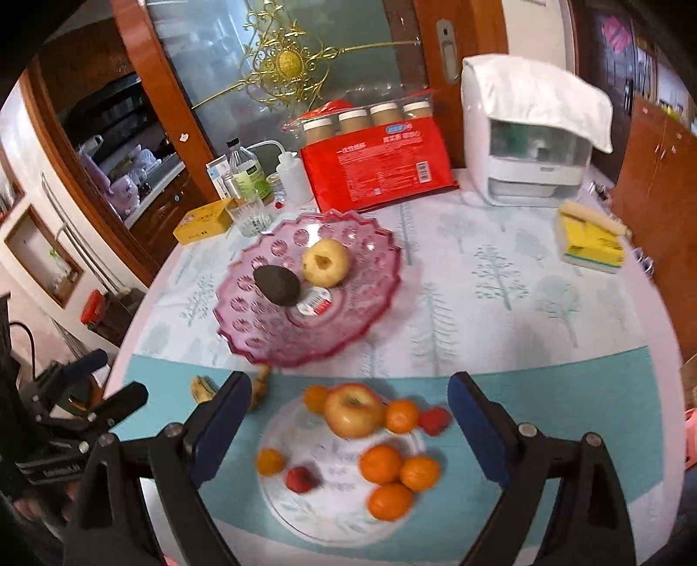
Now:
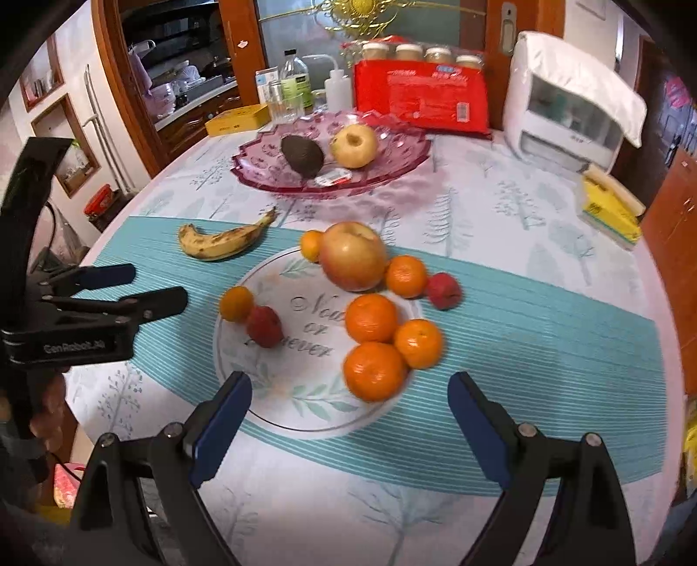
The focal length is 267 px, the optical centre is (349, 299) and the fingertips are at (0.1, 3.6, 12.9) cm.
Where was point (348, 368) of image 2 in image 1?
[371, 502]
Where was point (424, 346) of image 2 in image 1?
[424, 478]
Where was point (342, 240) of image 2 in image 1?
[343, 412]
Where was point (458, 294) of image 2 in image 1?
[450, 417]
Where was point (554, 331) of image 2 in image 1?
[543, 415]
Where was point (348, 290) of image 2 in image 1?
[356, 438]
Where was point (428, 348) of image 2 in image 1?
[428, 477]
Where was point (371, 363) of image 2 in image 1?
[386, 499]
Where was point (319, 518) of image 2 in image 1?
out of view
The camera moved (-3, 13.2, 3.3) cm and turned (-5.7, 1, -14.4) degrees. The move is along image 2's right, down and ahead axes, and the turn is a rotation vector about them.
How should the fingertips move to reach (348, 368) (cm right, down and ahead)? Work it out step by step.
Match in image 1: (371, 502)
Lens distortion: too large to triangulate
Depth by eye ≈ 18.7 cm
Right of the camera = (x - centre x) * depth / focal length = (348 - 349) * 18.7 / 267 = -0.1 cm
Down from the camera = (y - centre y) * depth / focal length = (368 - 299) * 18.7 / 267 = 4.8 cm
Offset = (right, down, depth) - fingertips = (-0.1, 4.8, 18.7) - (0.1, 3.6, 12.9) = (-0.2, 1.2, 5.8) cm
Between the fingers? no
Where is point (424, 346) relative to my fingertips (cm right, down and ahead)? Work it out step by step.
Match in image 1: (424, 478)
Lens distortion: too large to triangulate
Depth by eye ≈ 19.1 cm
Right of the camera ≈ 5.5 cm
Down from the camera ≈ 3.5 cm
Offset = (right, down, depth) - fingertips = (5.5, 3.5, 19.1) - (0.1, 3.6, 12.9) = (5.4, -0.1, 6.2) cm
Between the fingers? no
